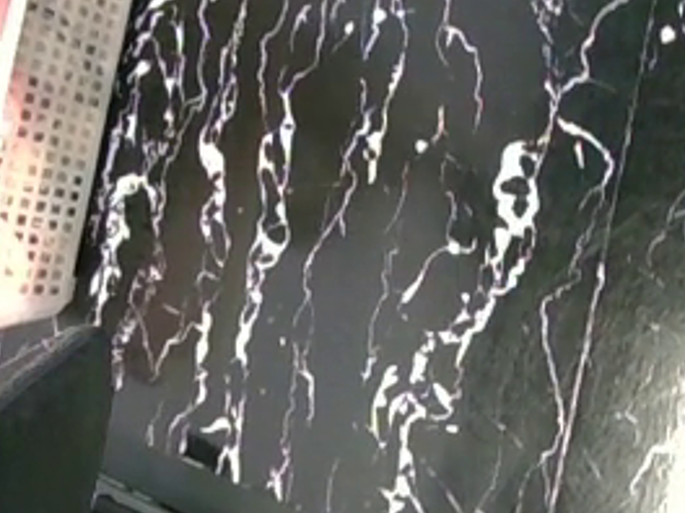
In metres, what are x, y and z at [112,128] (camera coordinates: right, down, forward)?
(-0.153, -0.087, 0.689)

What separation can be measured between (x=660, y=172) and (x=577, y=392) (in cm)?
10.2

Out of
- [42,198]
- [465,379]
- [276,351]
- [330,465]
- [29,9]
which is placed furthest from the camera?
[42,198]

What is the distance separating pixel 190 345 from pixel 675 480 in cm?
30.4

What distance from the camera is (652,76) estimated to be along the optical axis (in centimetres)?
43.4

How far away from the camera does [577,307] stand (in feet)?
1.458

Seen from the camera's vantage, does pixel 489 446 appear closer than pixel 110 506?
Yes

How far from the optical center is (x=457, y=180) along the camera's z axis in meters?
0.496

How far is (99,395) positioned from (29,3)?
501 millimetres

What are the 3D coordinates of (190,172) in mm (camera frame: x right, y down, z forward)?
(-92, -52, 630)

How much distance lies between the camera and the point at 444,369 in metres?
0.486

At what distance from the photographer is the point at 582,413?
0.436 meters

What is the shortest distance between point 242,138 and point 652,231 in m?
0.267

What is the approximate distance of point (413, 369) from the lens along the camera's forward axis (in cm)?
49.8

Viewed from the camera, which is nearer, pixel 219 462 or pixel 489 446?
pixel 489 446

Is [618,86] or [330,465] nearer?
[618,86]

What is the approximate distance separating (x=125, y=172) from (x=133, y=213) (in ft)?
0.100

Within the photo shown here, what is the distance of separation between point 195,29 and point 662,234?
1.136 feet

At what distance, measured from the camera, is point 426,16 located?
1.714ft

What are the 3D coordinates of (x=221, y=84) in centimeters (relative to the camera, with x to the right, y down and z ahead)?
(-7.3, -10.6, 62.2)

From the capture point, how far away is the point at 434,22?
1.703 feet

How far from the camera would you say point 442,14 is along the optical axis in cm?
51.6

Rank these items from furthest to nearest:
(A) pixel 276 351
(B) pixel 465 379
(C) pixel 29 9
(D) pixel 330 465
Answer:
(C) pixel 29 9 → (A) pixel 276 351 → (D) pixel 330 465 → (B) pixel 465 379
